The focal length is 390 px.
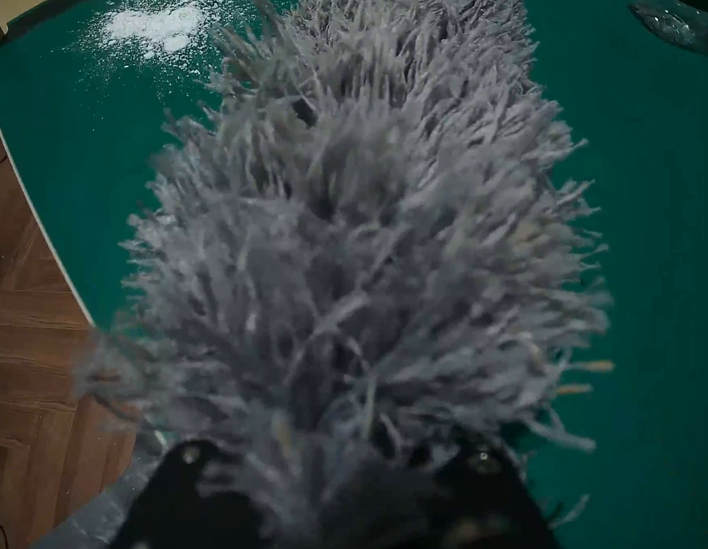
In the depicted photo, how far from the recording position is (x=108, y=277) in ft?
0.449

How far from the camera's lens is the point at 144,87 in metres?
0.190

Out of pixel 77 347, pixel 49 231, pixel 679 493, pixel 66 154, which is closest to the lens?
pixel 679 493

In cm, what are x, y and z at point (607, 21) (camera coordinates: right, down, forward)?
(17.0, -16.8, 22.8)

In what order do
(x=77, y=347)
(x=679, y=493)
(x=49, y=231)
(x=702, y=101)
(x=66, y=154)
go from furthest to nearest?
(x=77, y=347), (x=702, y=101), (x=66, y=154), (x=49, y=231), (x=679, y=493)

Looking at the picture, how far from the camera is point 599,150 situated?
0.167 metres

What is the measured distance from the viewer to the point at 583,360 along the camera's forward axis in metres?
0.122

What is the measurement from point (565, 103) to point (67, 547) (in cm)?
97.1

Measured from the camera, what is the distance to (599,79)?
194 mm

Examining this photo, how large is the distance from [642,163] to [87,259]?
0.240 metres

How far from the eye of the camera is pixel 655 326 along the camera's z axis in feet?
0.419

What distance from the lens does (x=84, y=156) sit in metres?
0.167

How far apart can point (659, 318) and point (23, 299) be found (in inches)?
53.31

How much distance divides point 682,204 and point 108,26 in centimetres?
34.3

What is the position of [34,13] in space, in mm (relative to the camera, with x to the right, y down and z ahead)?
(-260, -214, 251)

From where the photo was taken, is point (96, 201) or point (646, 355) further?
point (96, 201)

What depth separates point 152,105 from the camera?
0.600 feet

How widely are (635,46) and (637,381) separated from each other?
218mm

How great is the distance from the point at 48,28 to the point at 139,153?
0.623 feet

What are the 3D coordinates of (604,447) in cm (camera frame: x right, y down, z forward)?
(7.6, 5.2, 11.0)

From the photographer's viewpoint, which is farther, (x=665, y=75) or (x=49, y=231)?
(x=665, y=75)

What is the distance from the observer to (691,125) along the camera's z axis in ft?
0.590

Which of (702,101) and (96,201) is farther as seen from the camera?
(702,101)
